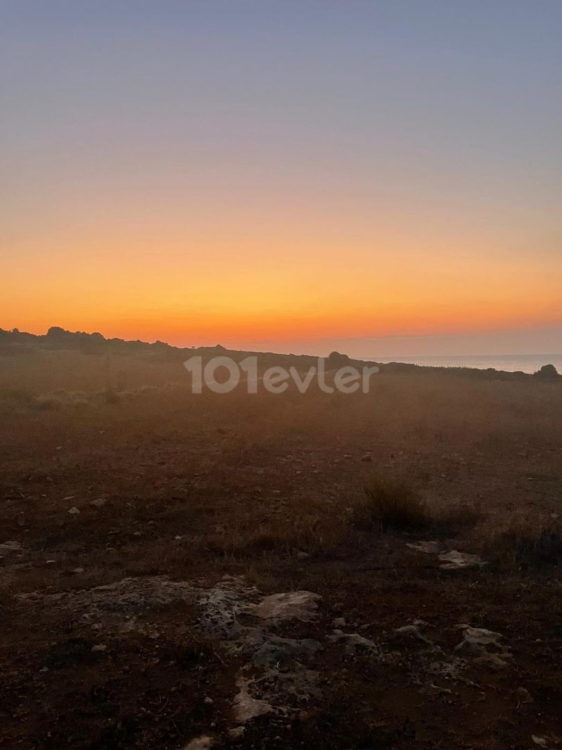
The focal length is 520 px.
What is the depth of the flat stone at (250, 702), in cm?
286.5
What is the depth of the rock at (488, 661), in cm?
340.8
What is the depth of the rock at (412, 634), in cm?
373.8
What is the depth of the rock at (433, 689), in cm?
309.4
